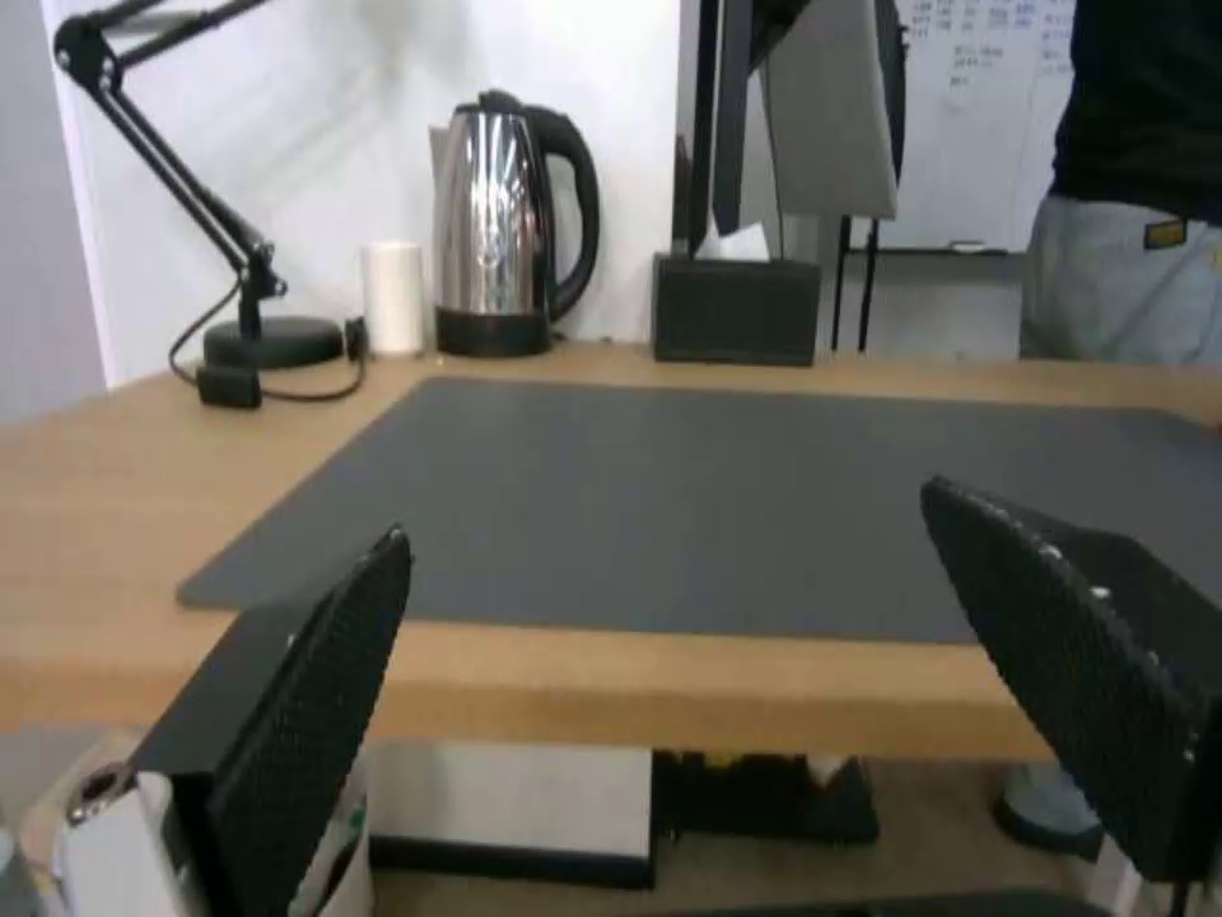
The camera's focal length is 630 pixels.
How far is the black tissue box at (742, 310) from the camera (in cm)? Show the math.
Physical size ~ 19.9 cm
Edge pixels: (653, 307), (816, 314)
Apparent size = sqrt((816 - 653)**2 + (314 - 307)**2) = 163 px
Depth = focal length * physical size / apparent size = 630 * 19.9 / 163 = 76.9 cm
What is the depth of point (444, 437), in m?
0.467
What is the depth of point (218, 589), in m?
0.273
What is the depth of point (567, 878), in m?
1.169
